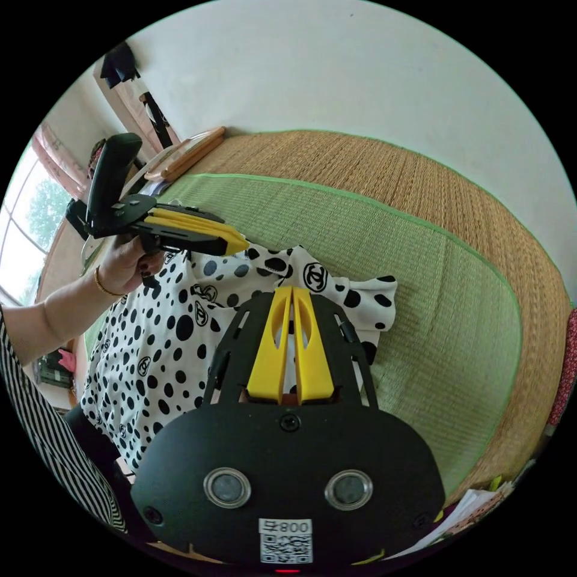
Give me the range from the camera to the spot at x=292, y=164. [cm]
About 31.5 centimetres
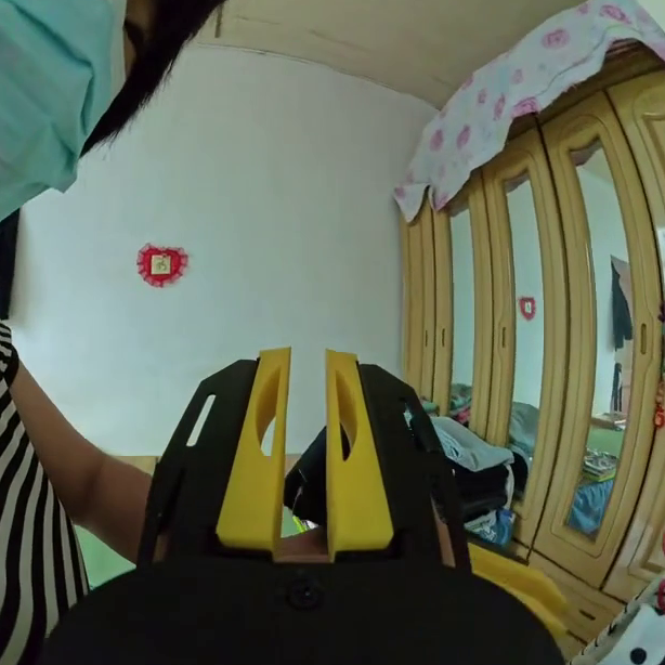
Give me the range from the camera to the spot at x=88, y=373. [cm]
About 201.1 centimetres
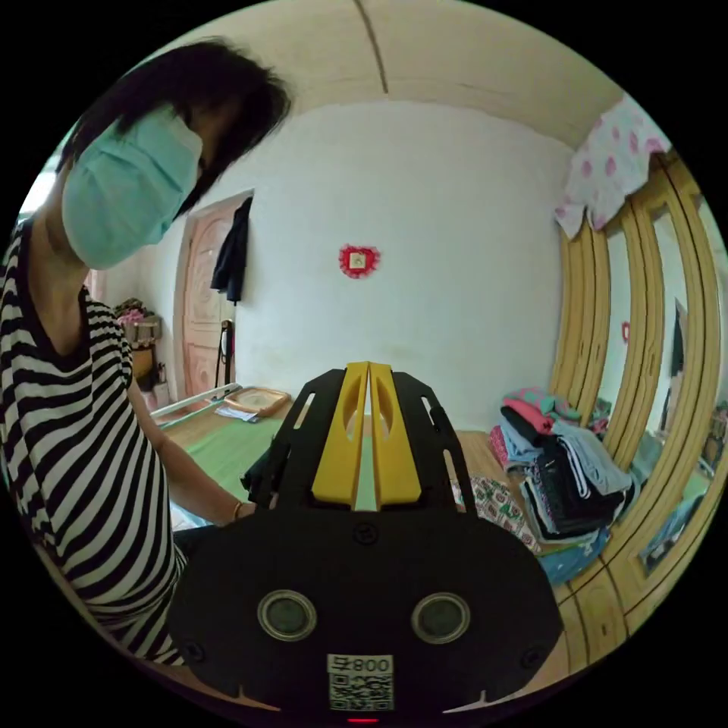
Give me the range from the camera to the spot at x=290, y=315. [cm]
About 223.5 centimetres
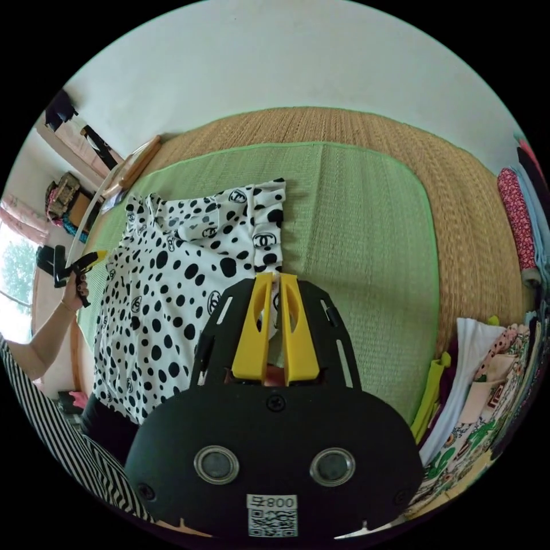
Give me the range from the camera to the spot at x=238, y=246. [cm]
About 24.4 centimetres
